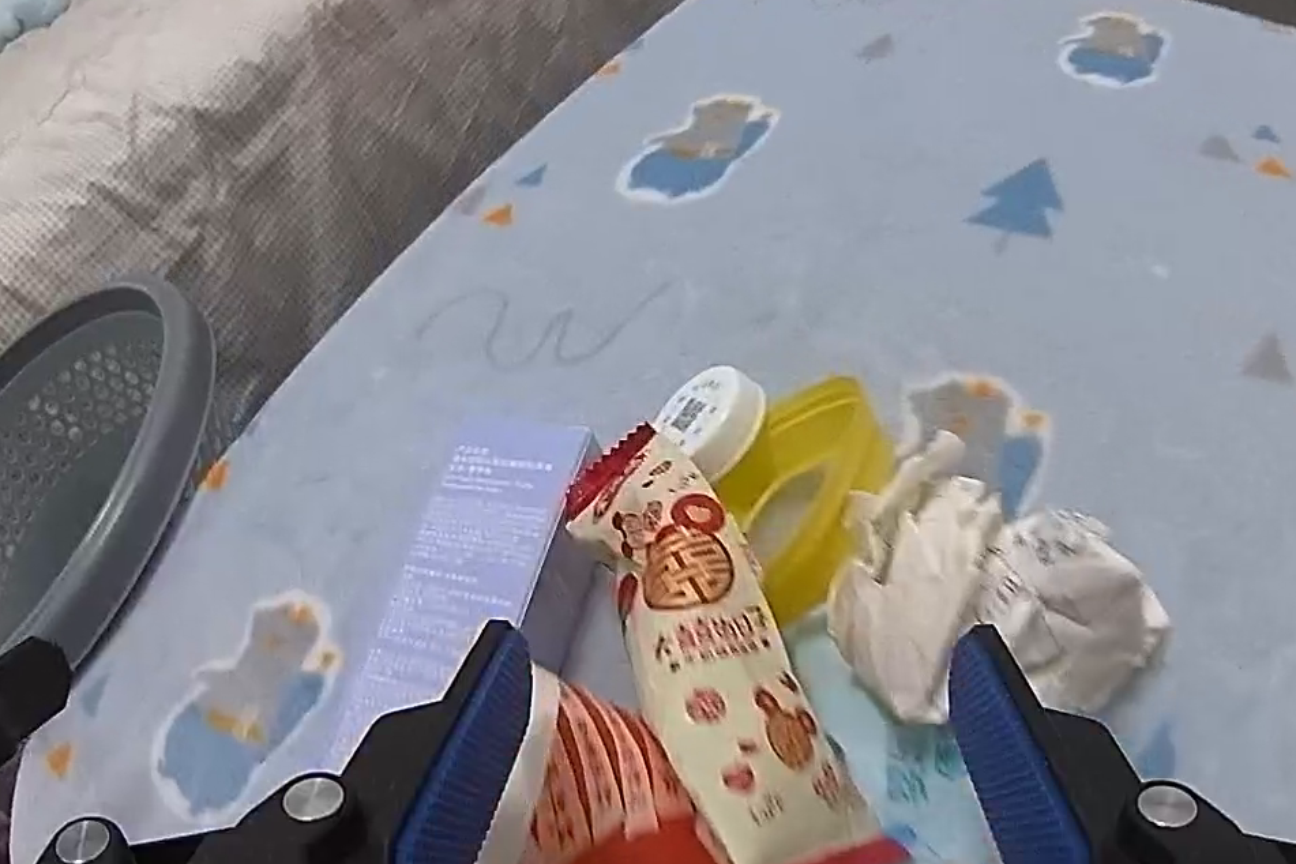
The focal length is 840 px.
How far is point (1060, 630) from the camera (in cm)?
14.6
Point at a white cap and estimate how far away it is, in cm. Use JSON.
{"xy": [713, 414], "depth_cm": 23.6}
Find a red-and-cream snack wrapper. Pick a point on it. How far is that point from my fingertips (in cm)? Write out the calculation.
Where the fingertips would meet: at (748, 656), depth ≈ 12.9 cm
Red-and-cream snack wrapper: at (728, 709), depth ≈ 14.0 cm
Ahead = object depth - fingertip depth = 14.0 - 12.9 = 1.1 cm
Right of the fingertips ≈ -0.3 cm
Down from the fingertips ≈ 1.3 cm
Total distance = sqrt(ahead^2 + right^2 + down^2) = sqrt(1.1^2 + (-0.3)^2 + 1.3^2) = 1.7 cm
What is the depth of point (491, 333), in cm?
31.2
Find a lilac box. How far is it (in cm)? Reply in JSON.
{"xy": [494, 549], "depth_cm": 21.2}
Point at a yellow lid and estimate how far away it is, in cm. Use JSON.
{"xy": [834, 464], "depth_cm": 19.0}
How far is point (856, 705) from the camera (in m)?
0.171
